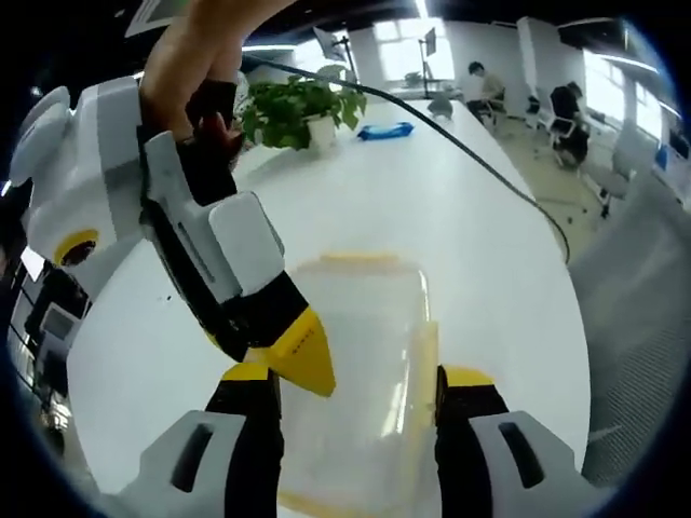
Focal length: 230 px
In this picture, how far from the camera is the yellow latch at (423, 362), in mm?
174 mm

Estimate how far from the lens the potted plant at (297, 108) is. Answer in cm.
48.9 cm

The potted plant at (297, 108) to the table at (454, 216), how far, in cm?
47.5 cm

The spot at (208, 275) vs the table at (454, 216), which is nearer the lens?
The spot at (208, 275)

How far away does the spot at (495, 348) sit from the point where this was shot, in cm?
16.4 cm

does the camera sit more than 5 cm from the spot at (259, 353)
Yes

